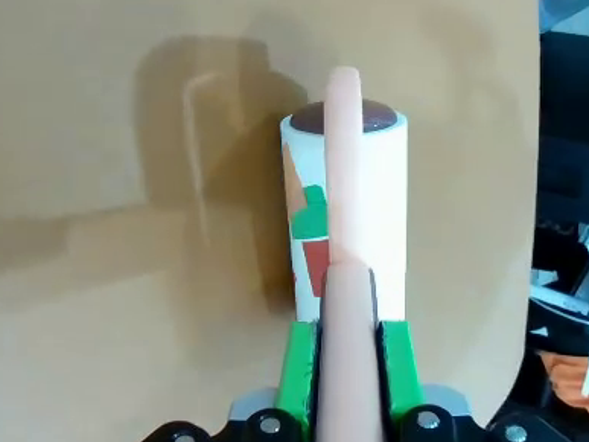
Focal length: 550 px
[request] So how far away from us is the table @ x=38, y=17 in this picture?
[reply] 0.134 m
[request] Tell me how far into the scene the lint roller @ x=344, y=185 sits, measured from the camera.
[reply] 0.156 m
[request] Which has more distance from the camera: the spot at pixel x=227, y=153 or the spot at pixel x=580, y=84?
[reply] the spot at pixel x=580, y=84
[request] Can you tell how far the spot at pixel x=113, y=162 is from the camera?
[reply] 0.165 m
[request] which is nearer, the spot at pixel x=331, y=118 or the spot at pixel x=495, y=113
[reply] the spot at pixel x=331, y=118
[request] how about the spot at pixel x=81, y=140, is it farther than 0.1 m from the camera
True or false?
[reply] true
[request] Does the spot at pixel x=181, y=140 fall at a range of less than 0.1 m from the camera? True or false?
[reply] false
